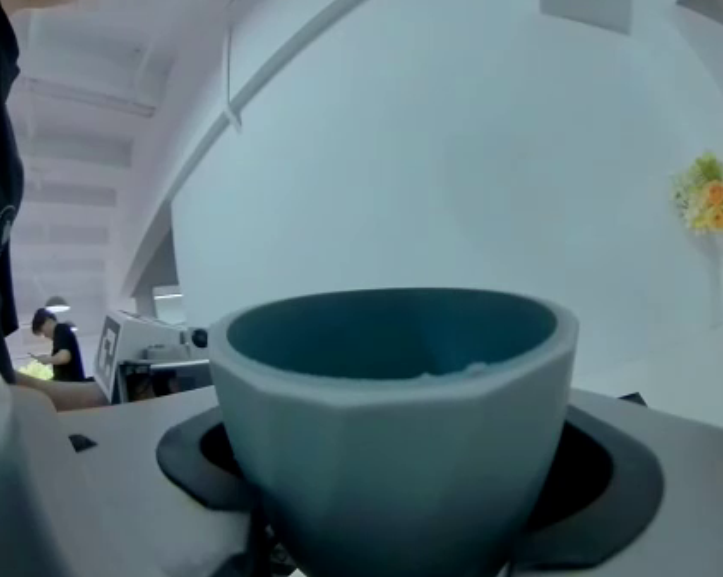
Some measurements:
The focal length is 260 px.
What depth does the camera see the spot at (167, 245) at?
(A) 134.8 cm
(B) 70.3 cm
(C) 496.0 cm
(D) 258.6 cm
D
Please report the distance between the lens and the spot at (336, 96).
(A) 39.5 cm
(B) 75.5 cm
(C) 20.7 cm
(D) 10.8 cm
B
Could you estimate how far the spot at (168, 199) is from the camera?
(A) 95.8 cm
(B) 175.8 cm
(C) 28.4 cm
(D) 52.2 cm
B
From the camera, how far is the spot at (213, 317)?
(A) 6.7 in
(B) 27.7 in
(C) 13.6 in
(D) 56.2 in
D
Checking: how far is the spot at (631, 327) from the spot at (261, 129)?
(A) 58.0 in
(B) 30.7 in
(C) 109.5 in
A
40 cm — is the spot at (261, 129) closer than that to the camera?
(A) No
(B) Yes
A
